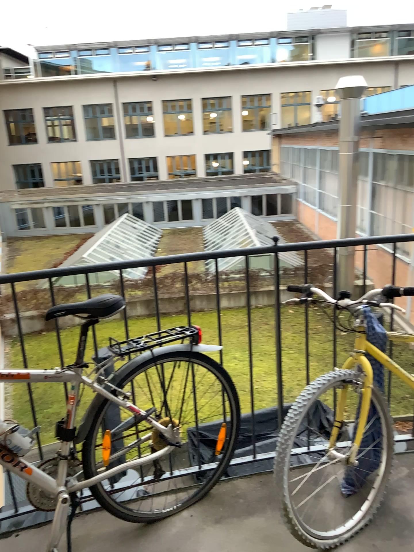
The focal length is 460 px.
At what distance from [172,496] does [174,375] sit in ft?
1.65

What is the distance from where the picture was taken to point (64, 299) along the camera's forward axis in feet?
5.54

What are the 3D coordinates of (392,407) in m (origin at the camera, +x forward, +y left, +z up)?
(1.89, -0.77, -0.57)

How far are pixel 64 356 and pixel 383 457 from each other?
52.5 inches

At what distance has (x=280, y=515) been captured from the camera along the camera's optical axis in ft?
5.38

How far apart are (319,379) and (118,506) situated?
0.95 meters

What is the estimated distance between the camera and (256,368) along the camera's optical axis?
201 cm

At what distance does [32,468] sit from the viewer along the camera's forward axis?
5.24ft

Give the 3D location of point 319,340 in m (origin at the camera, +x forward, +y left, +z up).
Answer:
(2.04, -0.50, -0.32)

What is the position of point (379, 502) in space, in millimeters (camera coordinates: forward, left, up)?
(1840, -696, -933)

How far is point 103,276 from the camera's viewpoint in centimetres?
177

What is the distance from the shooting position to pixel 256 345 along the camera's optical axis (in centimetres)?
199

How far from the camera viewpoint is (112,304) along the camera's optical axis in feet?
5.28

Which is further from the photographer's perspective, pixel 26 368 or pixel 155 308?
pixel 155 308

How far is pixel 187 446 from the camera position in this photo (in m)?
1.93

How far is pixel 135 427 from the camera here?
1815 millimetres

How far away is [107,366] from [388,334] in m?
1.10

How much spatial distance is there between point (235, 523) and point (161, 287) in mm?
958

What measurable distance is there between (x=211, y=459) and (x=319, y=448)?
0.47m
